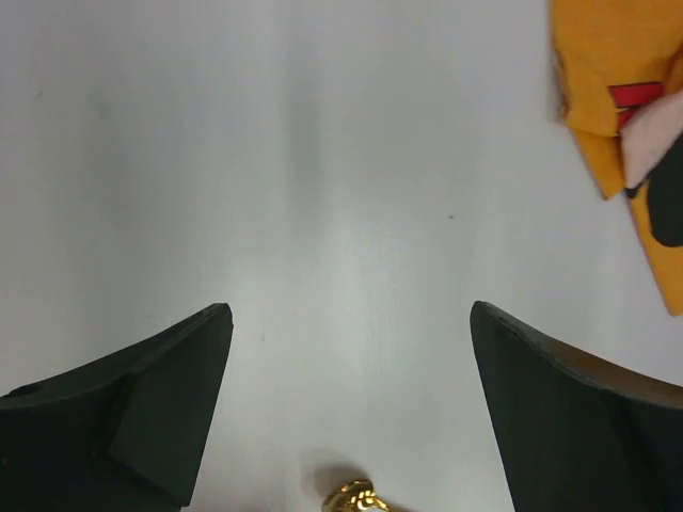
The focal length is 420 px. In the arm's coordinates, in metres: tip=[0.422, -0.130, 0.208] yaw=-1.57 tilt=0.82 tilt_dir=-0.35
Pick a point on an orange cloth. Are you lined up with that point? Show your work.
Orange cloth: pixel (617, 47)
Spot straight below the gripper: (269, 256)
Error right in the image ≈ 0.335 m
Error up in the image ≈ 0.191 m
Image right, in the arm's axes = (cos(yaw), sin(yaw)) = (cos(-1.57), sin(-1.57)) = (0.001, -1.000)
Image up, in the arm's axes = (-sin(yaw), cos(yaw)) = (1.000, 0.001)
Move = error right × image right + error up × image up = 0.335 × (0.001, -1.000) + 0.191 × (1.000, 0.001) = (0.191, -0.335) m
Goal = tip + move = (0.422, -0.130) + (0.191, -0.335) = (0.613, -0.465) m
Distance to move = √(0.191² + (-0.335)²) = 0.386 m
Lined up (within 0.02 m)? 0.386 ≥ 0.02, so no
